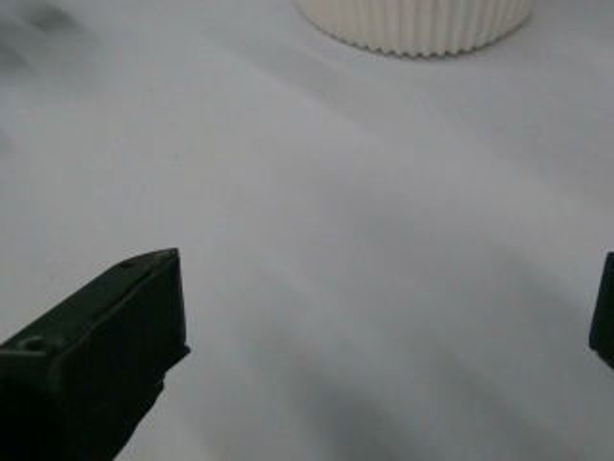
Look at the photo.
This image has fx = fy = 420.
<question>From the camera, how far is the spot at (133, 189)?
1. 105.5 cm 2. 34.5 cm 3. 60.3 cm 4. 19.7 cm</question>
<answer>4</answer>
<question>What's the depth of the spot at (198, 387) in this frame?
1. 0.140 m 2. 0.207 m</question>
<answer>1</answer>
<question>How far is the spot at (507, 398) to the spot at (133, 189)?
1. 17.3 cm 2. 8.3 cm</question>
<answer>1</answer>
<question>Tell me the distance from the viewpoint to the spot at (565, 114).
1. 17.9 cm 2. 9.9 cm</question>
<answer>1</answer>
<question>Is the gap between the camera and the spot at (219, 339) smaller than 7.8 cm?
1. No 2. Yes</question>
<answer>1</answer>
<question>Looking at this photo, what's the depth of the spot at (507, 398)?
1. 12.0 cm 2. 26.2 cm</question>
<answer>1</answer>
